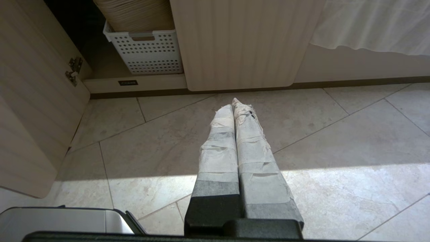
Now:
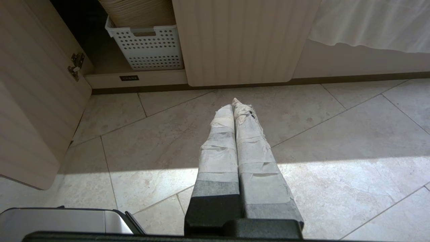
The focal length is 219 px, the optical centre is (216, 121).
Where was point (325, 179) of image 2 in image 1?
[327, 186]
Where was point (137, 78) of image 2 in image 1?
[136, 83]
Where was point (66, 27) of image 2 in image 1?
[63, 31]
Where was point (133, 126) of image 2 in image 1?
[132, 131]
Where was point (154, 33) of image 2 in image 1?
[152, 38]
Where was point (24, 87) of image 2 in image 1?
[20, 94]
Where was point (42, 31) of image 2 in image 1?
[39, 37]
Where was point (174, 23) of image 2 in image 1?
[173, 28]
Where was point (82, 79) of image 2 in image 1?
[80, 84]
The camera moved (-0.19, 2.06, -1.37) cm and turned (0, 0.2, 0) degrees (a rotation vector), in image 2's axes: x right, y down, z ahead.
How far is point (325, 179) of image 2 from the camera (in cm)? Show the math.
In image 1: (327, 186)
Lens distortion: small
Corrected for the turn = (327, 186) rotated by (0, -0.2, 0) degrees = (326, 186)
Shift in y = 186 - 179 = 7 px, too small to triangulate
Estimated depth ~ 71.6 cm
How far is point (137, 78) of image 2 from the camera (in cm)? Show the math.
In image 1: (136, 83)
Lens distortion: small
Corrected for the turn = (136, 83) rotated by (0, -0.2, 0) degrees = (135, 83)
Shift in y = 83 - 78 = 5 px, too small to triangulate
Estimated depth ~ 85.8 cm
